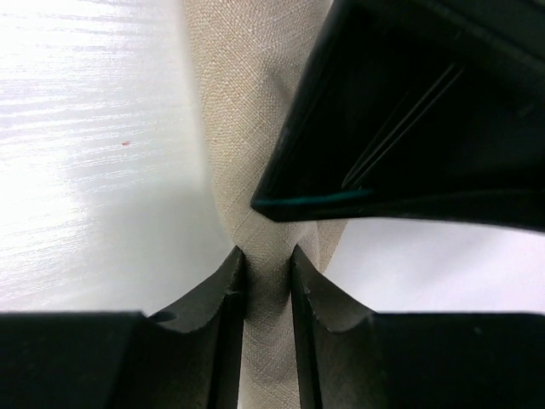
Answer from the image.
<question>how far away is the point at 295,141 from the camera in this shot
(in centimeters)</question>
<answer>9.5</answer>
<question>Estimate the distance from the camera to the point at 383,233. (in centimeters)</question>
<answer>19.6</answer>
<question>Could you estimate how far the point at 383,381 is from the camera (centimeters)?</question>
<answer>3.2</answer>
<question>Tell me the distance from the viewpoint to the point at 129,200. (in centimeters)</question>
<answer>13.4</answer>
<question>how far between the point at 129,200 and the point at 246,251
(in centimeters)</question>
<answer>5.2</answer>
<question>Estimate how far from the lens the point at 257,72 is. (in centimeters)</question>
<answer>12.0</answer>
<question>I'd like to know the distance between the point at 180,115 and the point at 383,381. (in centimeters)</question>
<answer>12.5</answer>
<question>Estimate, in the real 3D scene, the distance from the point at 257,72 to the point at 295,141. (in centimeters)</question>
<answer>4.1</answer>
